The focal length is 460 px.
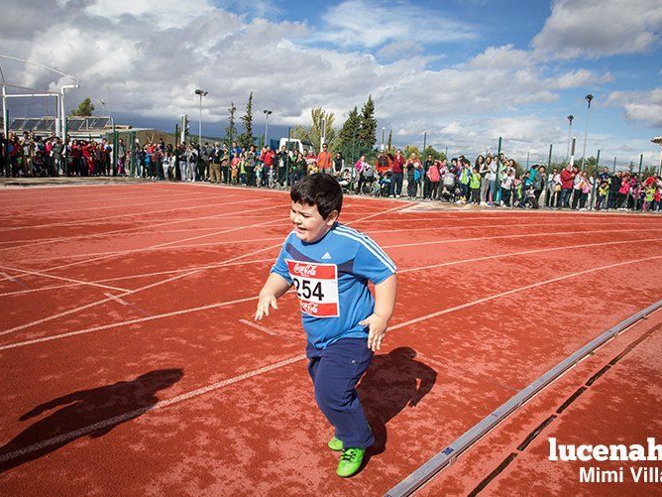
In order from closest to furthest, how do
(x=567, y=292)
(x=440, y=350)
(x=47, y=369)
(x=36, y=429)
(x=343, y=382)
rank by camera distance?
(x=343, y=382)
(x=36, y=429)
(x=47, y=369)
(x=440, y=350)
(x=567, y=292)

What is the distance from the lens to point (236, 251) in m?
8.26

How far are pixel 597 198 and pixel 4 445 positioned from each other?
2205 centimetres

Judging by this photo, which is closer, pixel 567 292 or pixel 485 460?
pixel 485 460

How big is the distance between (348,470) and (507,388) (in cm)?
177

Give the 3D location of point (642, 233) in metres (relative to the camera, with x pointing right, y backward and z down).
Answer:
(9.43, -13.64, -0.45)

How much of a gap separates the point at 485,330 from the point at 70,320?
14.3 ft

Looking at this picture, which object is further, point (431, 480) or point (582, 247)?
point (582, 247)

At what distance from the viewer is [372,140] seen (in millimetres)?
60429

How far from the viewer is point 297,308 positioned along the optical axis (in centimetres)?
546

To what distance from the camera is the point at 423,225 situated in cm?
1254

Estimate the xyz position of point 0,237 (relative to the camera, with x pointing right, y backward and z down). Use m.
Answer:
(-6.04, -8.60, -0.20)

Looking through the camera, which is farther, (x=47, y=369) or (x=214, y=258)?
(x=214, y=258)

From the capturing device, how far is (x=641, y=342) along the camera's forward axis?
4.78 meters

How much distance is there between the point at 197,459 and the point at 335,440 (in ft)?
2.72

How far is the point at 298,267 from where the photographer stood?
270cm

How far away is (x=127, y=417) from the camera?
3.14 metres

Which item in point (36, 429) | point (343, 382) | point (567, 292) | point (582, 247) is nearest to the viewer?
point (343, 382)

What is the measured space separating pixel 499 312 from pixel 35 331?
5.07 m

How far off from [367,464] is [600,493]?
1334 mm

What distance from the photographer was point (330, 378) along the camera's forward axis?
248 cm

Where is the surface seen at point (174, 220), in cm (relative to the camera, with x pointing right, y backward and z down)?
(-379, -1129, -67)

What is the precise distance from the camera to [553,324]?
17.5ft
